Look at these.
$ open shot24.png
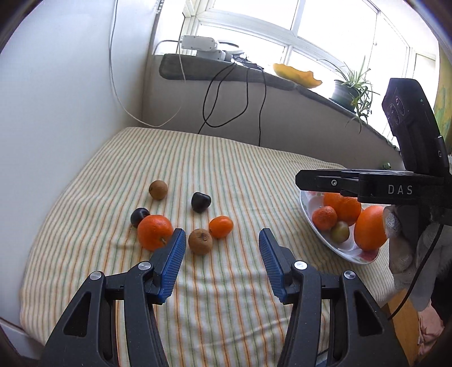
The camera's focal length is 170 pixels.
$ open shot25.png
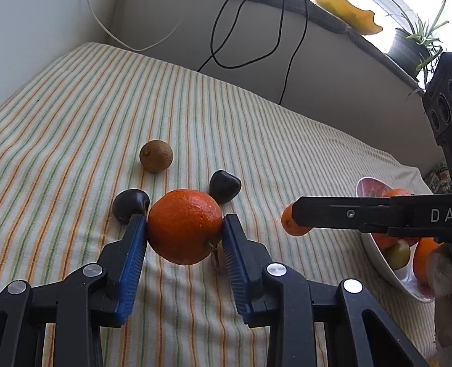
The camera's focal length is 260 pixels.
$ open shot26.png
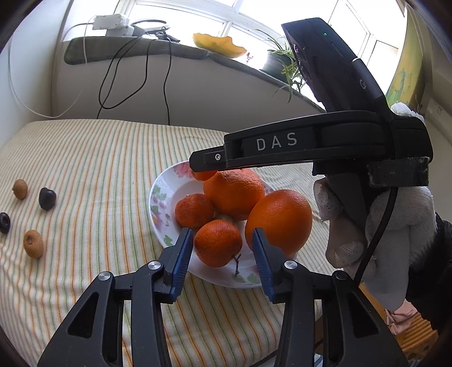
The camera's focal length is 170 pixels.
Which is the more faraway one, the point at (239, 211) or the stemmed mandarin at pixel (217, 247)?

the point at (239, 211)

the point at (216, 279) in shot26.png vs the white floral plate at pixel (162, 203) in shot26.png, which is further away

the white floral plate at pixel (162, 203) in shot26.png

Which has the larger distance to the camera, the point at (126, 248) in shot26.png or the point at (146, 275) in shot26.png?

the point at (126, 248) in shot26.png

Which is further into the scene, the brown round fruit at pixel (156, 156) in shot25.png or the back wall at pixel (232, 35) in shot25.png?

the back wall

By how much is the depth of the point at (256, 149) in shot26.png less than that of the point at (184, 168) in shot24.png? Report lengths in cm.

20.8 cm

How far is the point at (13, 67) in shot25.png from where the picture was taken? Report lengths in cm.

15.7 cm

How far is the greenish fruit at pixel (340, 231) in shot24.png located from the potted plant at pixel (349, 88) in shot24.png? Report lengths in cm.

59.0 cm

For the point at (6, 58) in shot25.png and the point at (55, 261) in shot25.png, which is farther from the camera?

the point at (6, 58) in shot25.png

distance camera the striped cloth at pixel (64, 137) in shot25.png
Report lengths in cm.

17.7 cm

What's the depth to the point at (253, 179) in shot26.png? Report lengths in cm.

18.7 cm

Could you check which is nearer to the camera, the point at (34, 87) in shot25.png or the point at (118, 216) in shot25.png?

the point at (118, 216) in shot25.png

